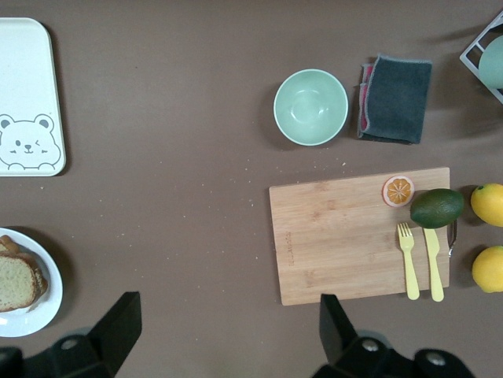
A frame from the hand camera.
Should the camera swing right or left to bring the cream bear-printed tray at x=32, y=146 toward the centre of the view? left
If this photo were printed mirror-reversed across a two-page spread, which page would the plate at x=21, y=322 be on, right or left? right
